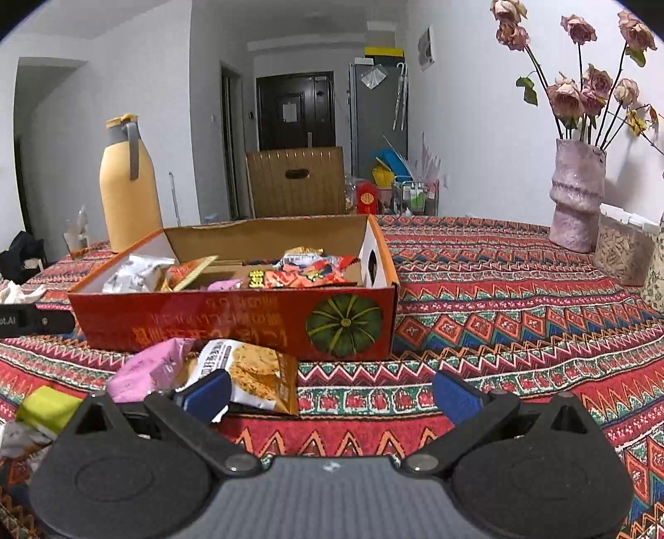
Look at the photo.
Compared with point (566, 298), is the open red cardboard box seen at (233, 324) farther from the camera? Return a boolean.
false
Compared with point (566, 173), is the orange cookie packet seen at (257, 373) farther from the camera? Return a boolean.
false
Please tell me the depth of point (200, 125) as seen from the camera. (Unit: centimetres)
around 243.9 cm
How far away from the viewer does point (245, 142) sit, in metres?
around 3.827 m
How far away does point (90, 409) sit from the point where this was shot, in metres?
around 0.064 m
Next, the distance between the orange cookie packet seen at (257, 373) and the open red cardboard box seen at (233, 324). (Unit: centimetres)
around 5.0 cm
